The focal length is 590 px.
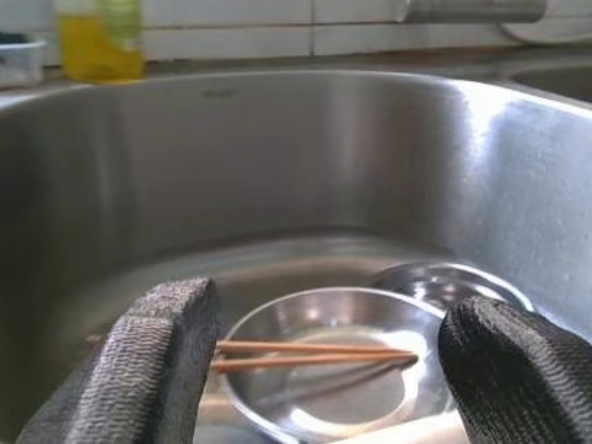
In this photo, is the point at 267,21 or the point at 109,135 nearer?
the point at 109,135

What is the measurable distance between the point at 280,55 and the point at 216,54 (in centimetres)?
7.0

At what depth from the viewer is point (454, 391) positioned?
101mm

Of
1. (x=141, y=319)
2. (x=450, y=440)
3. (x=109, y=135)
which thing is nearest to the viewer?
(x=141, y=319)

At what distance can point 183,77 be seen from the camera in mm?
536

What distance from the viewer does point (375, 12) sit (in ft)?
2.123

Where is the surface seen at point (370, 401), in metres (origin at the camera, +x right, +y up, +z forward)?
(0.050, -0.121, 0.393)

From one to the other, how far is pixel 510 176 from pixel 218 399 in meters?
0.315

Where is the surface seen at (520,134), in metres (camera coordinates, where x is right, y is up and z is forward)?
(0.192, 0.075, 0.504)

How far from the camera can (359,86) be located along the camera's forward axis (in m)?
0.579

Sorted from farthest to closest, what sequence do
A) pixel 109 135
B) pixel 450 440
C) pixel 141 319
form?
pixel 109 135, pixel 450 440, pixel 141 319

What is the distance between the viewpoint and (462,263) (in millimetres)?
565

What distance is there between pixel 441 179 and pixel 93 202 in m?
0.320

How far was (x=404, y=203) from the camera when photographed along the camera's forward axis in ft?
1.946

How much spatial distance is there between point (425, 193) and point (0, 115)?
37.8 centimetres

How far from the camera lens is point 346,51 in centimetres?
65.1

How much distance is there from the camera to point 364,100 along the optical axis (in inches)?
22.81

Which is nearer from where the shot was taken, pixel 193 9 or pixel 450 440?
pixel 450 440

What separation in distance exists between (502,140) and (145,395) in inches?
19.87

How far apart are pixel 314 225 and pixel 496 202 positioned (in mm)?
184

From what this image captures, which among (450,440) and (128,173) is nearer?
(450,440)

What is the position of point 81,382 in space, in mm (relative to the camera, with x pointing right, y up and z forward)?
(-24, -18, 65)

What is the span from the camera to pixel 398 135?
57.8 centimetres
